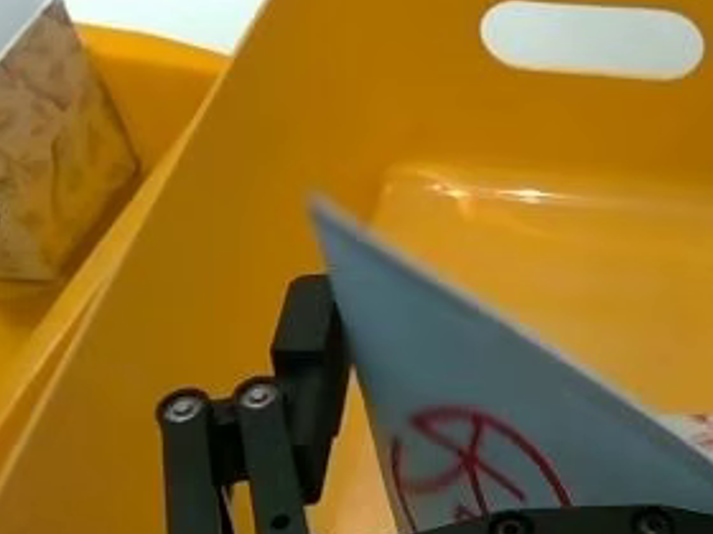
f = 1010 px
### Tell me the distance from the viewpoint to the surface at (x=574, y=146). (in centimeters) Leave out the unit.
39.5

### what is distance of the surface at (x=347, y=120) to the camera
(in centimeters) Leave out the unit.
39.0

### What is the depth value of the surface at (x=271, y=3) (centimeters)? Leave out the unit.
33.1

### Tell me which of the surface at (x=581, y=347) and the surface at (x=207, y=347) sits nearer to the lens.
surface at (x=207, y=347)

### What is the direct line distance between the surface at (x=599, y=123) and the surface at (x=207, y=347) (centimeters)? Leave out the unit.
17.4

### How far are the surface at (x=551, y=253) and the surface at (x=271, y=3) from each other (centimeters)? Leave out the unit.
14.6

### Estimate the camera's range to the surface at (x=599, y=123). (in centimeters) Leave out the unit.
38.3

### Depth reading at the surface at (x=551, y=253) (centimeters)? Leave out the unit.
39.2

